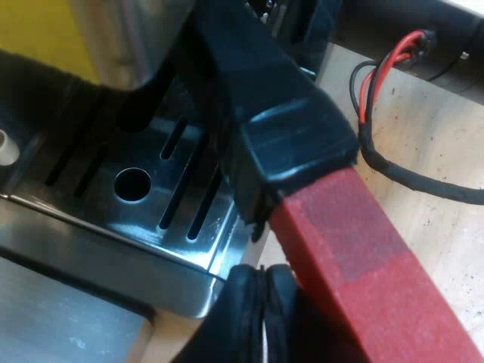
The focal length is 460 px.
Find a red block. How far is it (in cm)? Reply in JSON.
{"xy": [349, 257], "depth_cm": 8.3}
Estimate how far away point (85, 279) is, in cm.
22.9
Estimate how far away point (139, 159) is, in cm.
25.0
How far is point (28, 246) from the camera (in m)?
0.231
